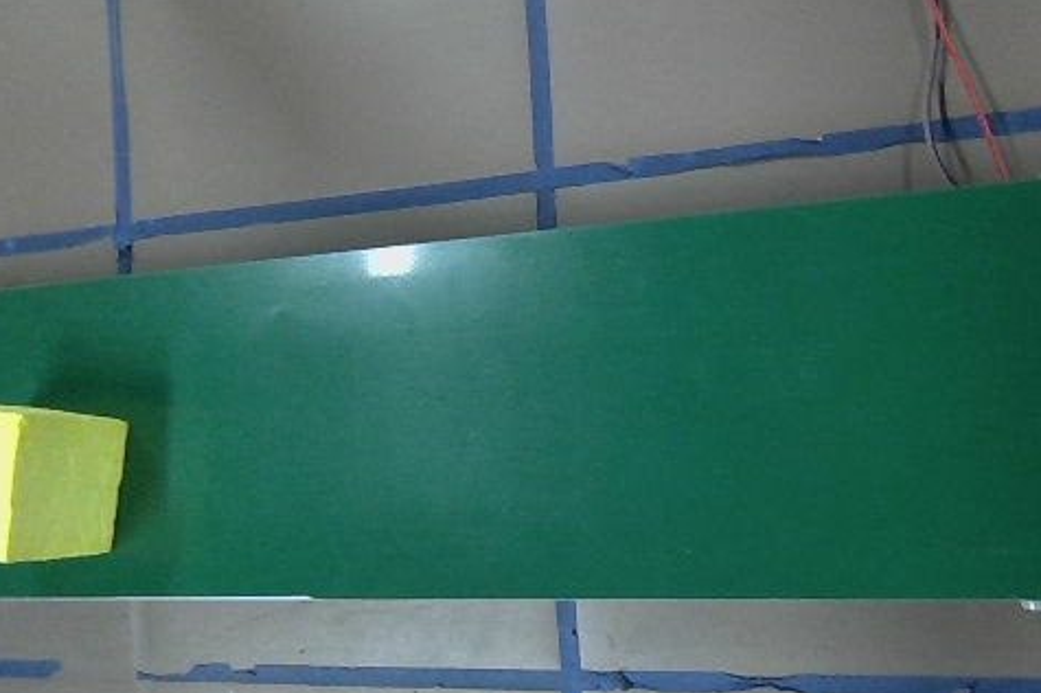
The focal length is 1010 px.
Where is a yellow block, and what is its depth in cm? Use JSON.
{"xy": [20, 481], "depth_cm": 41.8}
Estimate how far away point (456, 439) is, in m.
0.42
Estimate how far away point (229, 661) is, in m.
0.54
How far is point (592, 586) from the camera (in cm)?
40.8
